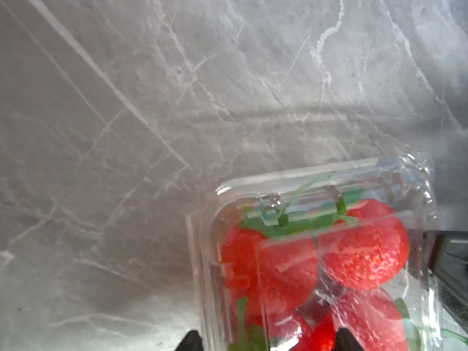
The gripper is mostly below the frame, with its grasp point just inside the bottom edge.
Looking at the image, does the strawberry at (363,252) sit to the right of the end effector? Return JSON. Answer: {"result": true}
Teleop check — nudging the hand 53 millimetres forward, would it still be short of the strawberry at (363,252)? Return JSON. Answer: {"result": false}
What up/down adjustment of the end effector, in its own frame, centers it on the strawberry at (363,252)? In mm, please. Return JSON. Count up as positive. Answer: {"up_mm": 21}
